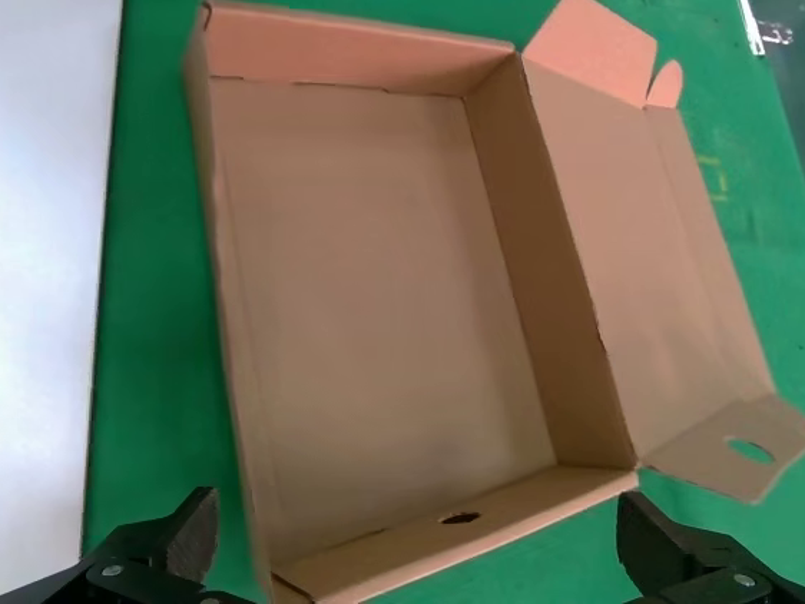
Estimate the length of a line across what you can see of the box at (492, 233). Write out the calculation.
Real span ≈ 24.2 cm
Opposite edges: (463, 38), (538, 529)
Span in the image = sqrt((538 - 463)^2 + (529 - 38)^2) = 497 px
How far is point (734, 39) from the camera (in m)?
0.544
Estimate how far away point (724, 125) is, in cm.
49.2
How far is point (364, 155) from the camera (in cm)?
30.8
